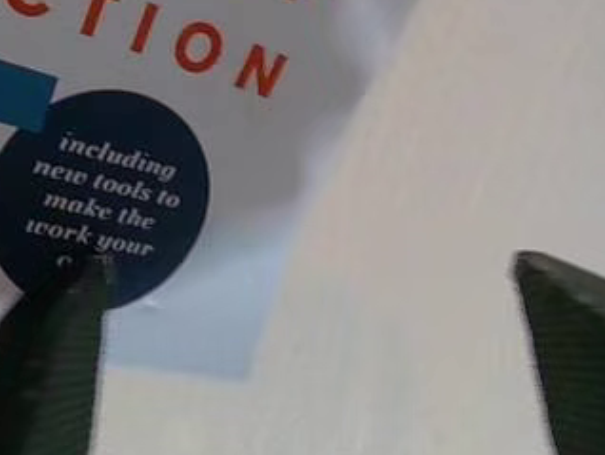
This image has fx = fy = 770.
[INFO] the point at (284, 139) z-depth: 116 millimeters
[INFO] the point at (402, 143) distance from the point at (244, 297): 48 millimeters
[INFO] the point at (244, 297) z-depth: 135 millimeters
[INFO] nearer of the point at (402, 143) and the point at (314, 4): The point at (314, 4)
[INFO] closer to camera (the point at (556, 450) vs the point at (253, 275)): The point at (556, 450)
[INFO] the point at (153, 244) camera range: 115 millimeters
